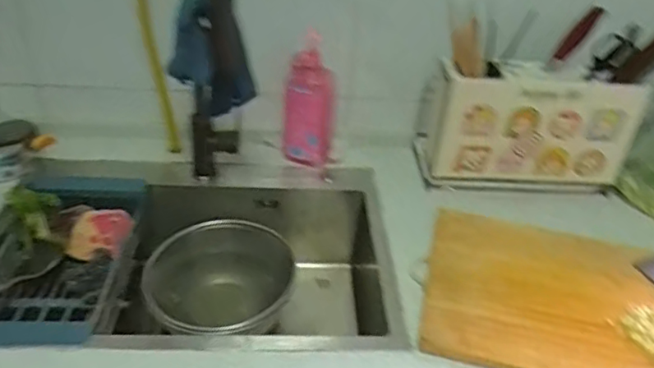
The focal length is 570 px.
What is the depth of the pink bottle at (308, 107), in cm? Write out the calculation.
Edge pixels: (312, 29), (307, 166)
True size ≈ 26.0 cm
Size in the image = √((312 − 307)² + (166 − 29)²) = 137 px
Distance = focal length × true size / size in the image = 570 × 26.0 / 137 = 108.2 cm
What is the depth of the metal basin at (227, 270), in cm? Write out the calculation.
Edge pixels: (141, 277), (294, 276)
True size ≈ 28.1 cm
Size in the image = √((294 − 141)² + (277 − 276)²) = 153 px
Distance = focal length × true size / size in the image = 570 × 28.1 / 153 = 104.7 cm
